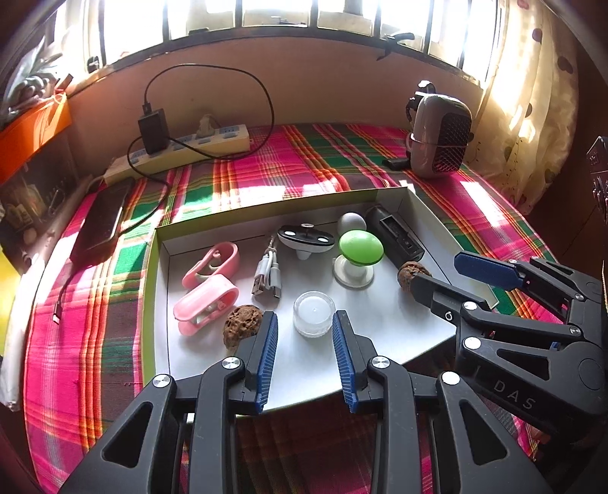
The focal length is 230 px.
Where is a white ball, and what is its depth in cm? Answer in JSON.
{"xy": [349, 222], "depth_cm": 19.3}
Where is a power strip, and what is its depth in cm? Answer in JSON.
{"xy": [228, 139], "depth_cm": 30.9}
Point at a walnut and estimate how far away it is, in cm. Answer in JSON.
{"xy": [243, 321], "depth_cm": 12.6}
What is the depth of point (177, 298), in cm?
16.1
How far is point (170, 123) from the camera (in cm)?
34.8
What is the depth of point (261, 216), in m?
0.191
